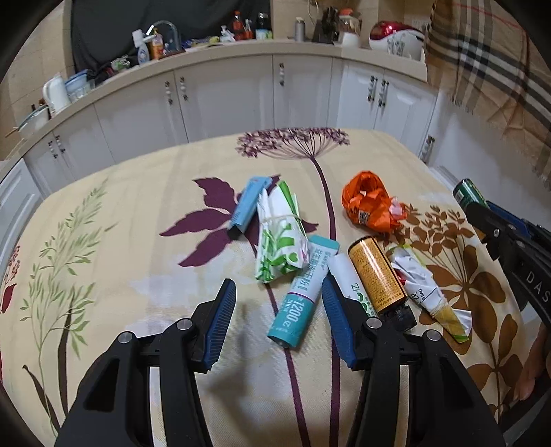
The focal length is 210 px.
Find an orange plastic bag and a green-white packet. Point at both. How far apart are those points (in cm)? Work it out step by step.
Orange plastic bag: pixel (368, 204), depth ~ 15.8 cm
Green-white packet: pixel (282, 252), depth ~ 13.3 cm
Gap across the image ~ 7.8 cm
Depth gap = 15.8 - 13.3 = 2.5 cm
Distance = sqrt(gap across the image**2 + depth gap**2) = sqrt(7.8**2 + 2.5**2) = 8.2 cm
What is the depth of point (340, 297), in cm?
9.7
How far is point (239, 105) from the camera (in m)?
0.859
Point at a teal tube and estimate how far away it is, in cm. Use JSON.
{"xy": [293, 317], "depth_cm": 11.6}
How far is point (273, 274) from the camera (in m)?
0.136
